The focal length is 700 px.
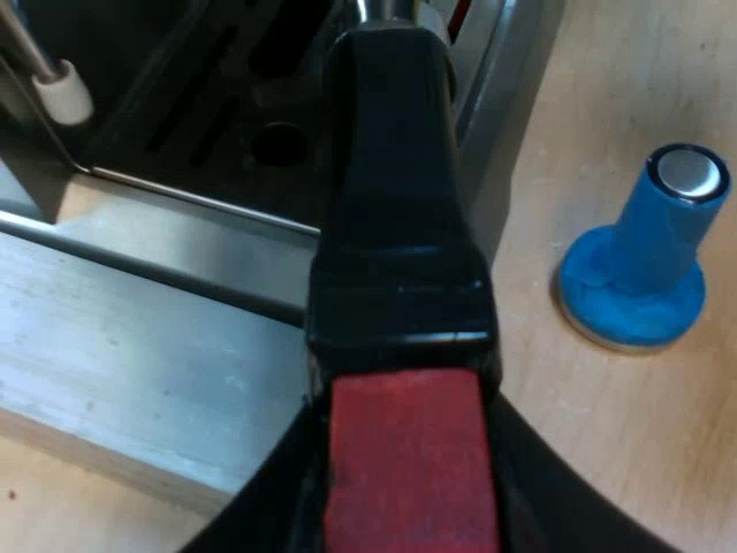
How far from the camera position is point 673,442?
0.233 meters

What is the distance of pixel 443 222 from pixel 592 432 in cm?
16.0

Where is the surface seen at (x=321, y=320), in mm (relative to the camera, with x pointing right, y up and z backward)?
(-7, -3, -89)

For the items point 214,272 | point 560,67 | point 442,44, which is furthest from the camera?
point 560,67

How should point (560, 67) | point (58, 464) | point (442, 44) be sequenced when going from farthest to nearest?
point (560, 67), point (58, 464), point (442, 44)

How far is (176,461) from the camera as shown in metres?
0.182

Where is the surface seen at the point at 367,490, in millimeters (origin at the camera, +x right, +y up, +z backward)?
(-1, -23, -80)

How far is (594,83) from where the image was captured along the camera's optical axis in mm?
322

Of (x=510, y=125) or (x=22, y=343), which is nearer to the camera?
(x=22, y=343)

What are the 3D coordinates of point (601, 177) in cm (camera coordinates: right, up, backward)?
(9.3, 4.8, -29.3)

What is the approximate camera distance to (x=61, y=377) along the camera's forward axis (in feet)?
0.638

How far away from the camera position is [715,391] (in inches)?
9.53

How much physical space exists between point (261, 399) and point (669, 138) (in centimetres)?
21.6

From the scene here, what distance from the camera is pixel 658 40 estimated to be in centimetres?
33.6

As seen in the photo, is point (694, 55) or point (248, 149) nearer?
point (248, 149)

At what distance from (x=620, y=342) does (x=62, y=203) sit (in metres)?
0.192

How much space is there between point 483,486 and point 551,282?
7.65 inches

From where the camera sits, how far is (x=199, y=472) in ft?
0.590

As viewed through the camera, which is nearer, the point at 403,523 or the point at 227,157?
the point at 403,523

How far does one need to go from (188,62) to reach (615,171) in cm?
17.6

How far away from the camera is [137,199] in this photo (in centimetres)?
22.2

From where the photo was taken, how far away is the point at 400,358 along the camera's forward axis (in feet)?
0.291
